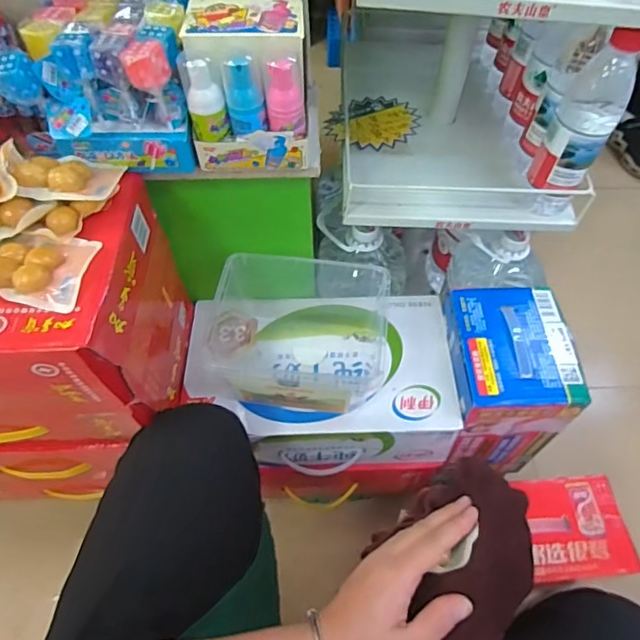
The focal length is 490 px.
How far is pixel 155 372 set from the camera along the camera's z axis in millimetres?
544

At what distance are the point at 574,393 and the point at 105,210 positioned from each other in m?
0.541

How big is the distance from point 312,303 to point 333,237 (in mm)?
100

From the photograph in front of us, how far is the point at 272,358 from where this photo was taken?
0.660m

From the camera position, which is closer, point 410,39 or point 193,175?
point 193,175

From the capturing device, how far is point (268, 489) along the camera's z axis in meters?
0.733

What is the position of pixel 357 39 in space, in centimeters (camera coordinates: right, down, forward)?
(7.0, -50.9, 86.5)

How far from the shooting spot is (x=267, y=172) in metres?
0.500

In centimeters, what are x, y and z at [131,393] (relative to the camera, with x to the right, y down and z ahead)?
(-17.9, 7.0, 48.6)

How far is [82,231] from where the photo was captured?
44.2cm

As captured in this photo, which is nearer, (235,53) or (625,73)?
(235,53)

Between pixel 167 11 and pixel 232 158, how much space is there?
0.442ft

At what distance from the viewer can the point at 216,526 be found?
0.501 meters

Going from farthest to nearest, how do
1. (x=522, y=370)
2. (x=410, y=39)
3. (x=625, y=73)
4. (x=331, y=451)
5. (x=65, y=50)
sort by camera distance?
(x=410, y=39) → (x=331, y=451) → (x=522, y=370) → (x=625, y=73) → (x=65, y=50)

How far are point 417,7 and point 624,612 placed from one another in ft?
1.792

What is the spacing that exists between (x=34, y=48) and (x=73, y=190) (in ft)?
0.401

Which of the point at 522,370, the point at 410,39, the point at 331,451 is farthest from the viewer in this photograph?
the point at 410,39

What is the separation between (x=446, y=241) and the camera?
89.9 cm

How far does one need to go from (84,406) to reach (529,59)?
666 millimetres

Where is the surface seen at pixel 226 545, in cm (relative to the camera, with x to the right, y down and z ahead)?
(-8.9, 21.7, 49.4)

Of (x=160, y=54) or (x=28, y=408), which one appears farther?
(x=28, y=408)

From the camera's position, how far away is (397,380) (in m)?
0.641

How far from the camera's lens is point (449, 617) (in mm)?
346
